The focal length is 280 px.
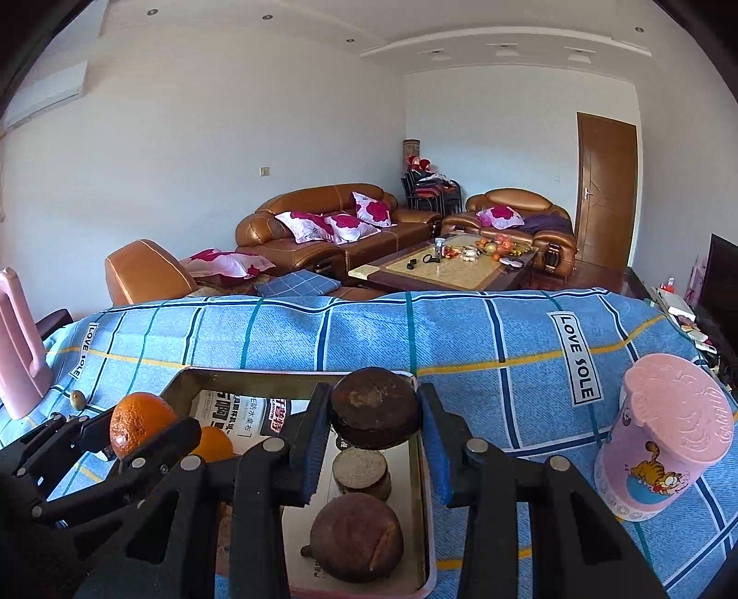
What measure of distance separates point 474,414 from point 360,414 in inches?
5.44

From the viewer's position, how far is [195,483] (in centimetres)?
5.5

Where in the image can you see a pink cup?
[664,443]

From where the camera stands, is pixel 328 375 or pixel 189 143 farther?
pixel 189 143

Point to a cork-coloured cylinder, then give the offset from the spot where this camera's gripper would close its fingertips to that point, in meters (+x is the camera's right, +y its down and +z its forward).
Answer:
[362, 472], offset (-0.006, 0.052, 0.014)

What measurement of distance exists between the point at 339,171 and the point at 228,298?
320.9 centimetres

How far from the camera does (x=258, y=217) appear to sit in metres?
2.192

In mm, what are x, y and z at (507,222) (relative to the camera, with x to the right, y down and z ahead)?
(1488, -1047, 2752)

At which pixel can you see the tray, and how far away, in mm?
[258, 380], 210 mm

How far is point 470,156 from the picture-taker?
3.412 m

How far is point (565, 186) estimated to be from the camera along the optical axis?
9.281 ft

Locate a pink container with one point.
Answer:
[19,341]

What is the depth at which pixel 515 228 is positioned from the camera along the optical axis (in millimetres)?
2756

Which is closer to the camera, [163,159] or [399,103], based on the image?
[163,159]

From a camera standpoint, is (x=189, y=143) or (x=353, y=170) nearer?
(x=189, y=143)

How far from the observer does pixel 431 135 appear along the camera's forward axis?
3.589 m

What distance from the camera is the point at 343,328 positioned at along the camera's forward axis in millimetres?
257

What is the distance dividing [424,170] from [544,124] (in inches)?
74.60

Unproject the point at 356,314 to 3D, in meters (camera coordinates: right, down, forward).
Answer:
(-0.015, -0.002, 0.263)

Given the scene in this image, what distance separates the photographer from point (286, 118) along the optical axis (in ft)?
7.418

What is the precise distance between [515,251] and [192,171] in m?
2.565
